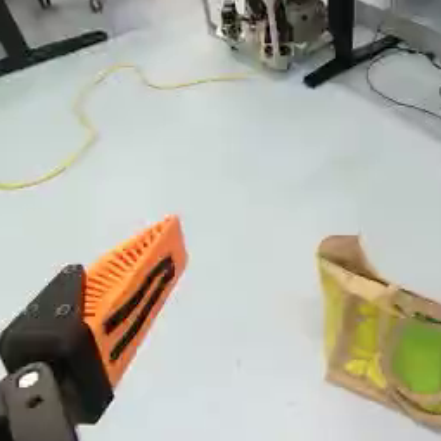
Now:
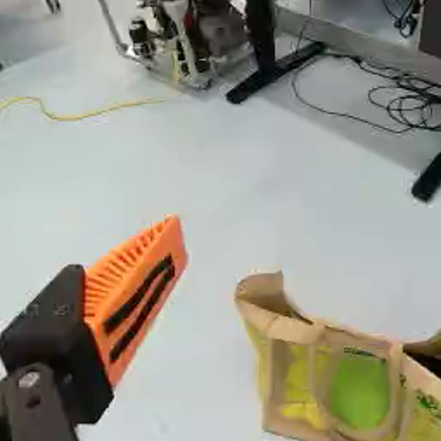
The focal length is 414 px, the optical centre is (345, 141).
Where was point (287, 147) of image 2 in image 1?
[359, 132]
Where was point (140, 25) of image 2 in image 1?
[231, 8]
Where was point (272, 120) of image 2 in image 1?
[345, 105]
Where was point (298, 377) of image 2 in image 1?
[366, 335]
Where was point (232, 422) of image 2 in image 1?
[298, 370]
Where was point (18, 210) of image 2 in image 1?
[118, 162]
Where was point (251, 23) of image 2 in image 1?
[332, 13]
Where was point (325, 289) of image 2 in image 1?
[389, 266]
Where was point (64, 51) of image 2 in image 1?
[160, 27]
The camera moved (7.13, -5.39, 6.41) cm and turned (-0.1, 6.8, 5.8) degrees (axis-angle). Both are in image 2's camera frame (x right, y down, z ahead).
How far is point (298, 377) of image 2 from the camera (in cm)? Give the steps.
Match in image 1: (366, 335)
Lens distortion: small
Corrected for the turn = (366, 335) rotated by (0.1, -6.8, -5.8) degrees = (336, 333)
Shift in y = 333 - 377 = -44 px
Pixels from centre = 333 - 141 = 192 px
Depth = (focal length * move down - pixels from centre * move ahead) / shift = (414 * (-5.39) - 192 * 6.41) / (-44) = (-2231.46 - 1230.72) / (-44) = -3462.18 / (-44) = 78.7 cm
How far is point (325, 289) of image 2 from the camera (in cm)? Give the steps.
Match in image 1: (389, 266)
Lens distortion: small
Corrected for the turn = (389, 266) rotated by (0.1, -6.8, -5.8) degrees = (352, 262)
Shift in x = 352 - 325 = 27 px
Pixels from centre = 352 - 345 = 7 px
Depth = (focal length * move right - pixels from centre * move ahead) / shift = (414 * 7.13 - 7 * 6.41) / 27 = (2951.82 - 44.87) / 27 = 2906.95 / 27 = 107.7 cm
